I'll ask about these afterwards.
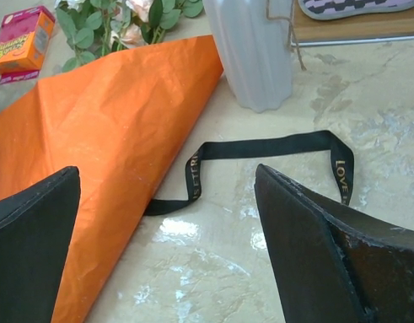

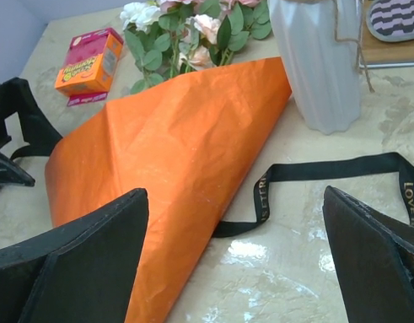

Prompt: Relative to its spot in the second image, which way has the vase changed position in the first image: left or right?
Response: Left

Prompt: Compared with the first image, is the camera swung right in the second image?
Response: No

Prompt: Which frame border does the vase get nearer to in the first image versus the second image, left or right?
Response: Left

